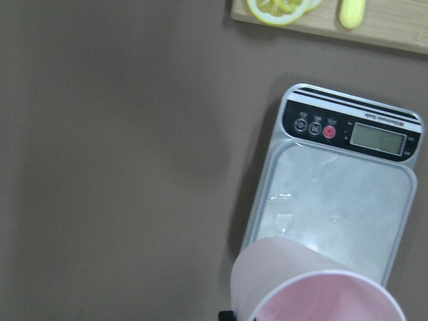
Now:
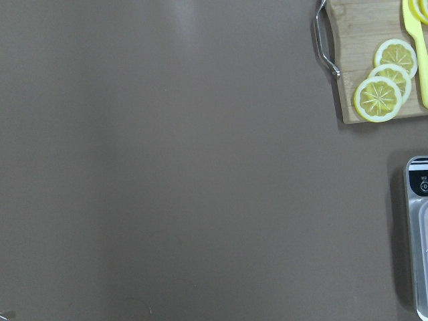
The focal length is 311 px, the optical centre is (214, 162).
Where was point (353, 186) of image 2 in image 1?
[218, 102]
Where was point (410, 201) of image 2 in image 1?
[274, 139]
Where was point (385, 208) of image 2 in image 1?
[249, 141]
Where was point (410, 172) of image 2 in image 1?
[288, 102]
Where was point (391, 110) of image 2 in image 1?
[291, 12]
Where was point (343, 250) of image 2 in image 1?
[180, 175]
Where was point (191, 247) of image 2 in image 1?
out of view
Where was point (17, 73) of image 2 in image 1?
out of view
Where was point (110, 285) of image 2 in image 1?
out of view
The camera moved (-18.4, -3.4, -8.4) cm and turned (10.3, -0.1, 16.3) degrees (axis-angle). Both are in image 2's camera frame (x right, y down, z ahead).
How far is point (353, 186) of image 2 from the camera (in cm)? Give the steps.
In image 1: (218, 102)
Lens distortion: small
With the camera's turn undone = (218, 102) rotated by (-10.3, 0.1, -16.3) degrees = (210, 159)
Disparity in x = 210 - 353 = -143 px
Pixels from centre = 210 - 214 = -4 px
Depth = (focal length * move right - pixels from centre * move ahead) / disparity = (311 * (-18.4) - (-4) * (-8.4)) / (-143) = (-5722.4 - 33.6) / (-143) = -5756 / (-143) = 40.3 cm
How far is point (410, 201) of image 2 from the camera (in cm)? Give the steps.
In image 1: (274, 139)
Lens distortion: small
With the camera's turn undone = (274, 139) rotated by (-10.3, 0.1, -16.3) degrees = (273, 178)
Disparity in x = 273 - 410 = -137 px
Pixels from centre = 273 - 214 = 59 px
Depth = (focal length * move right - pixels from centre * move ahead) / disparity = (311 * (-18.4) - 59 * (-8.4)) / (-137) = (-5722.4 - (-495.6)) / (-137) = -5226.8 / (-137) = 38.2 cm
